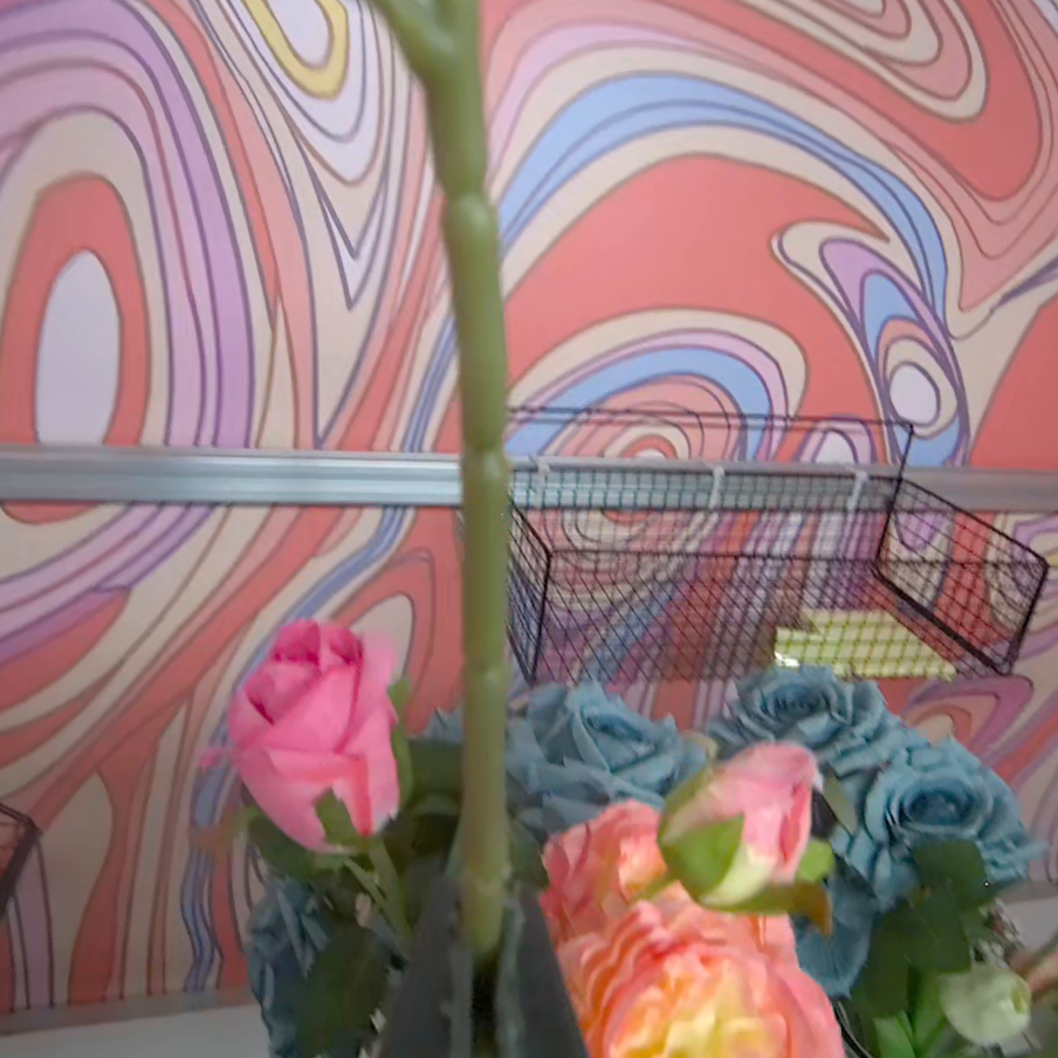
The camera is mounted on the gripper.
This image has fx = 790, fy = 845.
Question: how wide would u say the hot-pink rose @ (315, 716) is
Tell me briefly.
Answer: The hot-pink rose @ (315, 716) measures 4.2 centimeters across.

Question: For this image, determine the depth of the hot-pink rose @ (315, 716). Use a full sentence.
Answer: The distance between the lens and the hot-pink rose @ (315, 716) is 20.6 centimeters.

